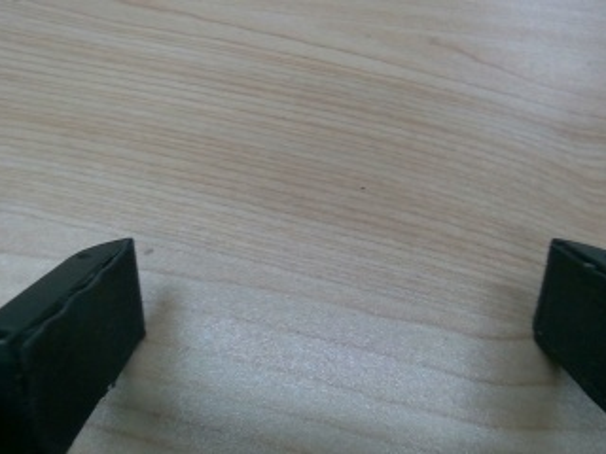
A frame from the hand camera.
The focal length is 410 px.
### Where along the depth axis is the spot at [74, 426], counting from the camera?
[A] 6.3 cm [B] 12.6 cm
A

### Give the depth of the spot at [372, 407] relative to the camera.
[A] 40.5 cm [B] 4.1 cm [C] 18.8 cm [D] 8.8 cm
D

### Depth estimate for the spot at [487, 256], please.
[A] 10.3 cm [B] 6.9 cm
A

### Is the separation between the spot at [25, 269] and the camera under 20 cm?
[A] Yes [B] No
A

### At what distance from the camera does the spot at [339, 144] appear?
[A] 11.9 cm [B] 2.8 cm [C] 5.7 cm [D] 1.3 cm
A

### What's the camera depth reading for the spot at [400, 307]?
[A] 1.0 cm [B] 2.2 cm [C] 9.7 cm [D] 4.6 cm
C

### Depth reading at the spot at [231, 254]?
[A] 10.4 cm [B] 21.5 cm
A

